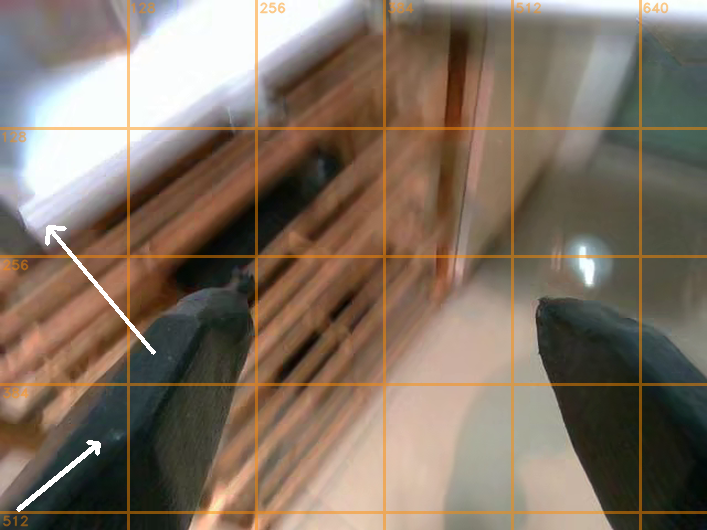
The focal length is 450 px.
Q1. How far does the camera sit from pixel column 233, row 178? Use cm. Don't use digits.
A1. Thirty-six centimetres

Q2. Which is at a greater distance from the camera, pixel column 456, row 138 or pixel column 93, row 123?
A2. Pixel column 456, row 138

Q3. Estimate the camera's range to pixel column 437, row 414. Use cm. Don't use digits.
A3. Eighty-two centimetres

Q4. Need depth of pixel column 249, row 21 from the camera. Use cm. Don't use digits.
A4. Thirty-three centimetres

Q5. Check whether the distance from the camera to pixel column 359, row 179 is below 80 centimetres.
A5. Yep

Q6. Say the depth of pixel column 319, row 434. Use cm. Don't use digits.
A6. Seventy-nine centimetres

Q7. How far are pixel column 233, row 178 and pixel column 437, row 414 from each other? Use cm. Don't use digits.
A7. Sixty-two centimetres

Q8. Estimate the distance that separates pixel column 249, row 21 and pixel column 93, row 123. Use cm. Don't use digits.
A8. Fourteen centimetres

